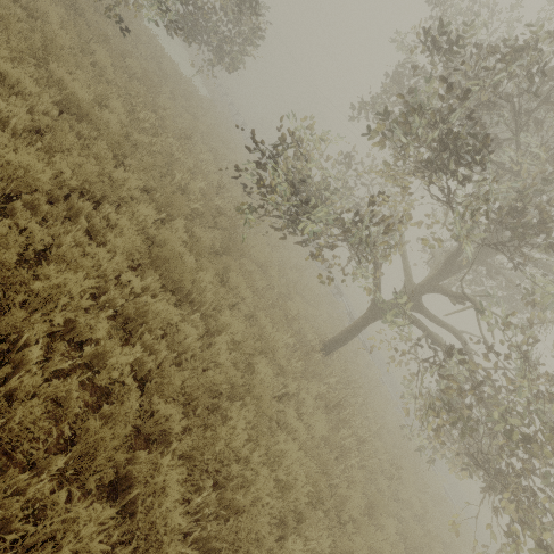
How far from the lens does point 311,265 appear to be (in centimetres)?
2107

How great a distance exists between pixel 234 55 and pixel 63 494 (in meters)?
16.8

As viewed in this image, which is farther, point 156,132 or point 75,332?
point 156,132

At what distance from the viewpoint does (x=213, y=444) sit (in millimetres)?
4502

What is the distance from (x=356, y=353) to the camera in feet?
55.9

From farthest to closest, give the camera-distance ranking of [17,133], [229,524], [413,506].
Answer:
[413,506] > [17,133] > [229,524]

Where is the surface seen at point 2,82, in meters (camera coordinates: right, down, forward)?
(-4.14, -2.93, 4.94)

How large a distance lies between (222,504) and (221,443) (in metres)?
0.61

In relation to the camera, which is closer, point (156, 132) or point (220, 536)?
point (220, 536)

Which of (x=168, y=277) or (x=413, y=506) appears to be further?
(x=413, y=506)

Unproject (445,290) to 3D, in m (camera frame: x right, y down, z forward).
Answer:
(4.45, 0.31, 10.18)

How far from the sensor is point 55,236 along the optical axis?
14.6 feet

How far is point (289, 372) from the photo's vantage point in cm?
830

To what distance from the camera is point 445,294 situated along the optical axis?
10.2 m

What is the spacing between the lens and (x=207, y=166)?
12.2m

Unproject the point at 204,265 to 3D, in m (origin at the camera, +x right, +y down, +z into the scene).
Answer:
(-1.45, -0.24, 7.08)

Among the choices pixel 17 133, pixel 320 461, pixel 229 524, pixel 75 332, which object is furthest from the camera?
pixel 320 461

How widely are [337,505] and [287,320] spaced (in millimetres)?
4569

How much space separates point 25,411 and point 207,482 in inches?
95.5

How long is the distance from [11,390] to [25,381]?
16 centimetres

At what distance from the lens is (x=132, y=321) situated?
4933mm

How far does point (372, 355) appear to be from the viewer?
77.5ft

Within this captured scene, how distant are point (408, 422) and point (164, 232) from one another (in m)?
19.5
